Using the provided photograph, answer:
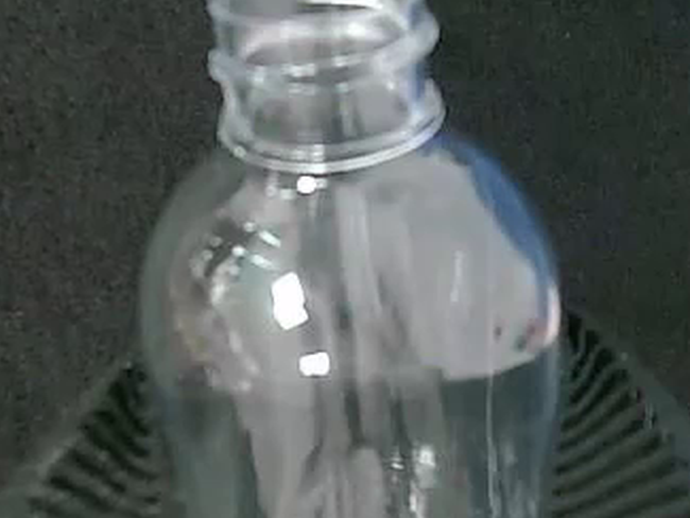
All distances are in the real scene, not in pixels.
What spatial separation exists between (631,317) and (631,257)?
0.013m

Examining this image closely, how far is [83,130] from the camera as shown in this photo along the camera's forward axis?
19.9 cm

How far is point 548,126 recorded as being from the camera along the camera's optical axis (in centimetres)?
20.9

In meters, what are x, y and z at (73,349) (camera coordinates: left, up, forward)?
(0.053, -0.018, 0.197)

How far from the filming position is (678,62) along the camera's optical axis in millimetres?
212

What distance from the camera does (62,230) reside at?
197mm

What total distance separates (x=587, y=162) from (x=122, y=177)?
9.9 cm

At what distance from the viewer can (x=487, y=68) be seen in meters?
0.207

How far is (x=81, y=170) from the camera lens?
0.198 m

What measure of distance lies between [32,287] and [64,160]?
0.026 metres

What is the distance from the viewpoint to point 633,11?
8.33 inches

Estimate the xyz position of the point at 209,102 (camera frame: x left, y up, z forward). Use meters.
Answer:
(0.028, 0.032, 0.201)

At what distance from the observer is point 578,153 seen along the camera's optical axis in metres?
0.209

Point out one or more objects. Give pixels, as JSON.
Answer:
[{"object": "uncapped bottle", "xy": [338, 238]}]
